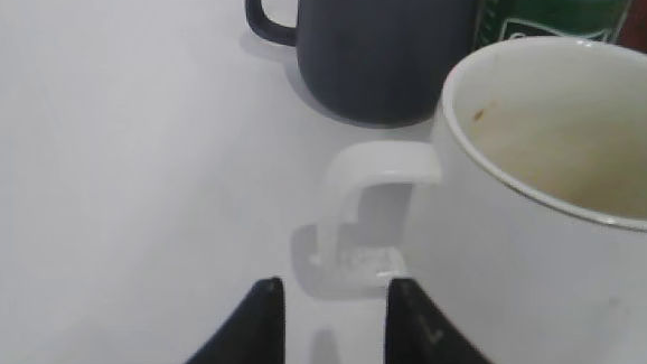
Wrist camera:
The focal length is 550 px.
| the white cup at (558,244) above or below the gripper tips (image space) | above |
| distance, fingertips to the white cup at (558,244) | 5.4 cm |
